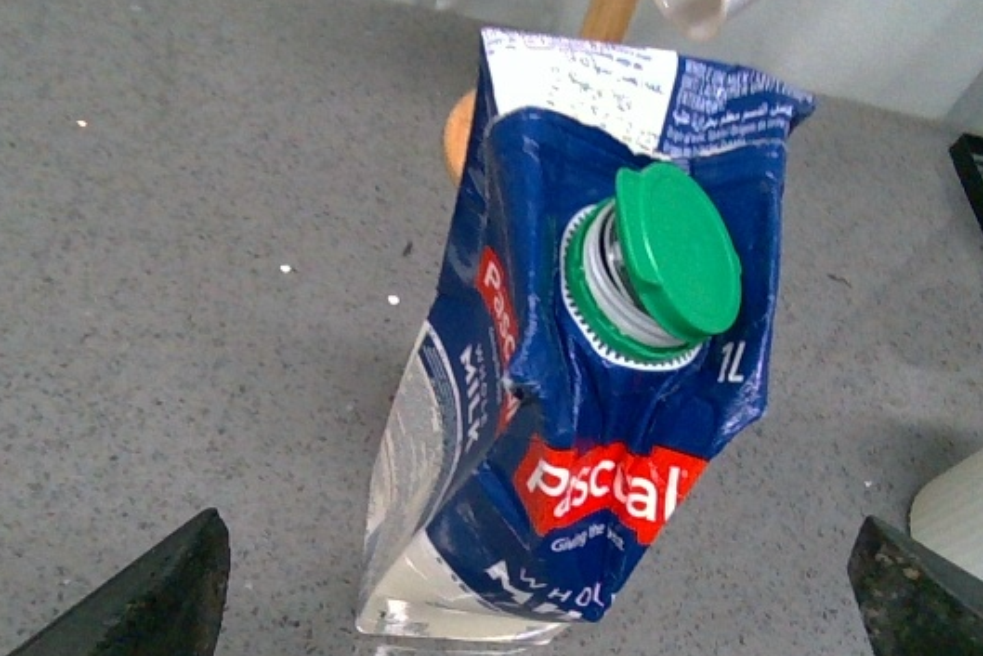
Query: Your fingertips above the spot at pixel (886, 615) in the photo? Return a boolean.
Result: True
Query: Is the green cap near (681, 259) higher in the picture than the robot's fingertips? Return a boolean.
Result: True
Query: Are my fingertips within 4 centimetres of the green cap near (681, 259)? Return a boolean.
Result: False
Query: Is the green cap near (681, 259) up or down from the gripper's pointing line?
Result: Up
